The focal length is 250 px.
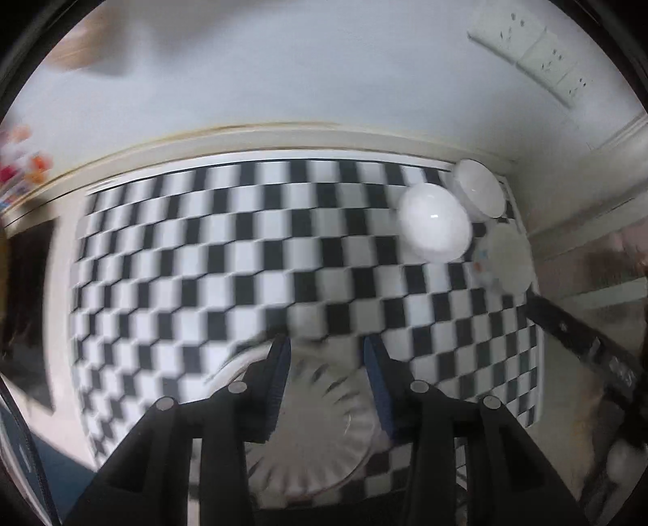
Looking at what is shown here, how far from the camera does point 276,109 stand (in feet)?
1.068

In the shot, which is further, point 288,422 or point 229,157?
point 229,157

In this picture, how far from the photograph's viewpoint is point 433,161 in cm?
40.8

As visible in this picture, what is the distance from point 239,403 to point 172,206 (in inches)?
14.02

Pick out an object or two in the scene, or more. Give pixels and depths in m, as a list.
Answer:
- checked mat (182, 263): 0.301 m

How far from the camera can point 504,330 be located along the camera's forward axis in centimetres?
34.3

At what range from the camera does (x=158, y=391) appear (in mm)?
255

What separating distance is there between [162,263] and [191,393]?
182 mm

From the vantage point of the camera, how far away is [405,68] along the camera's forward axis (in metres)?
0.252

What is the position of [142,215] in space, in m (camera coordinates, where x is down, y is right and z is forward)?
(-0.090, -0.290, 0.310)

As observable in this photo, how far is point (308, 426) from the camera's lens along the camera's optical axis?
0.255 m

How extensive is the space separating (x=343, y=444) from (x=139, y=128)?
22.15 inches

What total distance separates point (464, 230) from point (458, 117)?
0.220 metres

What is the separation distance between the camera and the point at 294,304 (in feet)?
1.017

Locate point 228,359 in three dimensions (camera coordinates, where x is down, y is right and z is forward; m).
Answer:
(0.109, -0.121, 0.283)

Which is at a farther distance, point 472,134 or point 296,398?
point 472,134

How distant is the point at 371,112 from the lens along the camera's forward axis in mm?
343
